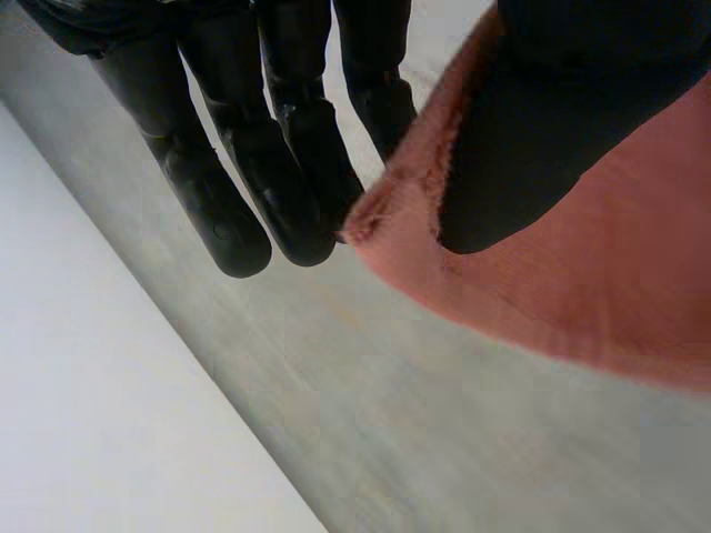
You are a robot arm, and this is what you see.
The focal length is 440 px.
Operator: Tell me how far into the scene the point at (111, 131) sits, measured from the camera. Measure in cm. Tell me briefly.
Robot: Looking through the camera, the point at (111, 131) is about 82.8 cm away.
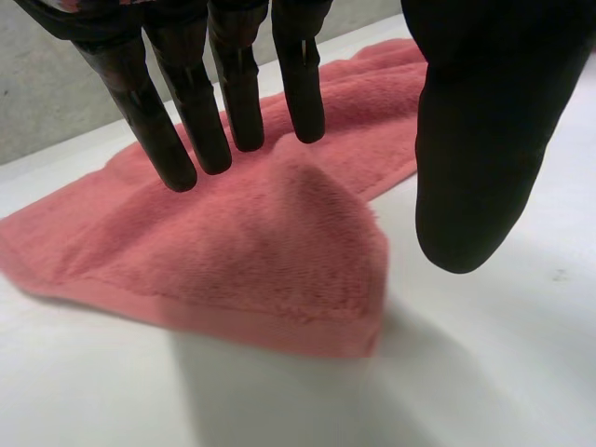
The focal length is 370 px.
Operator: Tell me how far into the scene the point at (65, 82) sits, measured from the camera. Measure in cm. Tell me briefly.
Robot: Looking through the camera, the point at (65, 82) is about 62.3 cm away.
